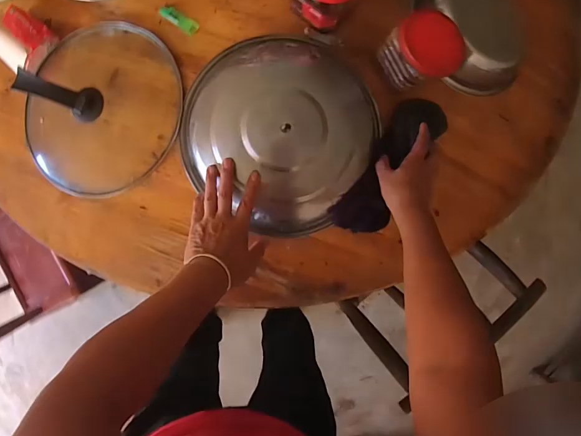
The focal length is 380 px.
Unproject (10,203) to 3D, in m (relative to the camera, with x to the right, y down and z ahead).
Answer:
(-0.514, -0.028, 0.572)

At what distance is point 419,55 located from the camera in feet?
1.427

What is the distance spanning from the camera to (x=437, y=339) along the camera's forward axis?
34.2cm

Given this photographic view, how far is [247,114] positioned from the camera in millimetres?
522

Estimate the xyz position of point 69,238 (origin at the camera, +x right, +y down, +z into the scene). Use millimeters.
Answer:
(-385, 37, 590)

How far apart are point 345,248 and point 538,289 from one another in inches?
18.13

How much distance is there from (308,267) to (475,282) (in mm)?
906

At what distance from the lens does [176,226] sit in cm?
61.0

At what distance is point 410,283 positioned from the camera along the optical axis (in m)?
0.423

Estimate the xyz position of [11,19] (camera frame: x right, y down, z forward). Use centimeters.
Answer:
(-48.8, -36.9, 48.5)

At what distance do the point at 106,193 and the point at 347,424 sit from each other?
4.059 ft

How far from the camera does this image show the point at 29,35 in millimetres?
497

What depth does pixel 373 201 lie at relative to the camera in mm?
569

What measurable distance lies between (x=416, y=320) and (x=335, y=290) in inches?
10.79

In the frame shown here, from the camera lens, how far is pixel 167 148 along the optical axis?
0.588 meters

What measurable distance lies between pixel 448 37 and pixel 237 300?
526 millimetres

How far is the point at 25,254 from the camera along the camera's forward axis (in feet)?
3.049
